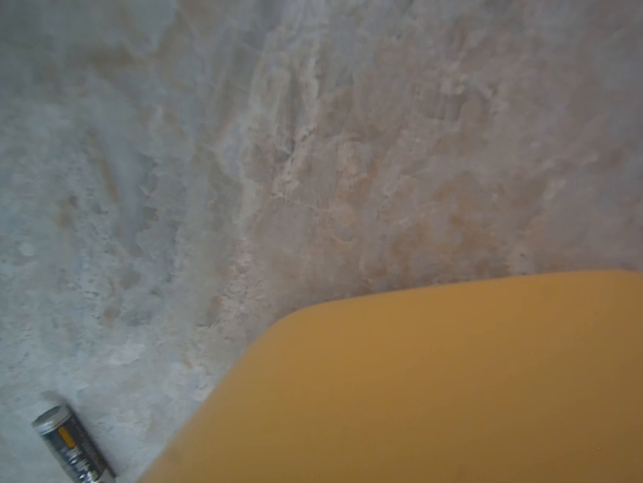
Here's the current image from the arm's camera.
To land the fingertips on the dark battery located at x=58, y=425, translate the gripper five inches left, one inch down and zero inches forward.
